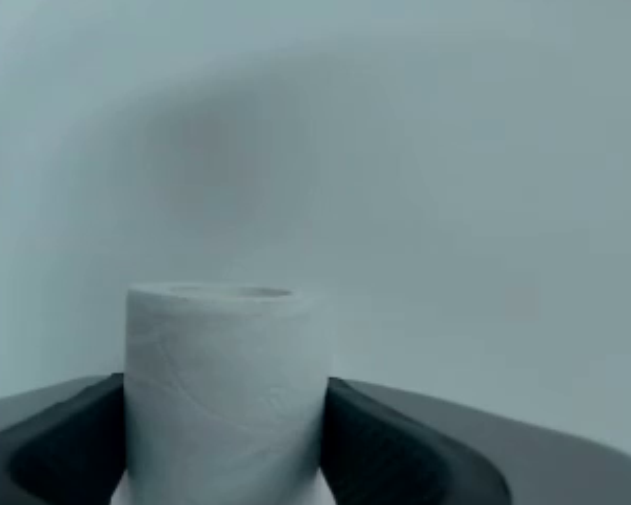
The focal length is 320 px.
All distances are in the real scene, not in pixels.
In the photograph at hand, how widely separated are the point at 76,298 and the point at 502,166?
26.1 cm

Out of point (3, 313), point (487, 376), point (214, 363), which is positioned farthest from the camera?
point (3, 313)

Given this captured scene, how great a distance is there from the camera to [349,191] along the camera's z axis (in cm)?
15.5

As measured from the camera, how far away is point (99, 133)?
18.4cm

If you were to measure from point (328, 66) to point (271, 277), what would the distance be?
4.80 inches

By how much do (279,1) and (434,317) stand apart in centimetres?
20.9

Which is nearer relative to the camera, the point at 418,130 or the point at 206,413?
the point at 206,413

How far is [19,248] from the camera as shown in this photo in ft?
0.612

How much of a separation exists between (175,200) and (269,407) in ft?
0.430

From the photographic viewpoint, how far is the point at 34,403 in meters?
0.059

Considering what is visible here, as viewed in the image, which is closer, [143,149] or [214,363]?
[214,363]

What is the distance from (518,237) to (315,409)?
0.116 metres

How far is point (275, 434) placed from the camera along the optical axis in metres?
0.089

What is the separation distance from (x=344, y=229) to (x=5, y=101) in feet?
1.175

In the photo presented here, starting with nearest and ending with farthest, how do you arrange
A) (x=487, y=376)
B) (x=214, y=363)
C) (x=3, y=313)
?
(x=214, y=363) → (x=487, y=376) → (x=3, y=313)

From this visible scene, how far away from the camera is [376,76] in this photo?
15.9 cm

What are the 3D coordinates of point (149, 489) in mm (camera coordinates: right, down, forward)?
(-51, 83, 85)

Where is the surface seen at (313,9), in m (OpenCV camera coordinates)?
(0.006, -0.152, 0.169)

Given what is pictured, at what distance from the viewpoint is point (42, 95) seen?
19.5 cm

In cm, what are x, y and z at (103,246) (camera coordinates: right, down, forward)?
(-13.5, -0.2, 17.4)

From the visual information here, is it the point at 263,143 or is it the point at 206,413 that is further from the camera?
the point at 263,143

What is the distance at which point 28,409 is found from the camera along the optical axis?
5.5 centimetres

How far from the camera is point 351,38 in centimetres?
16.4
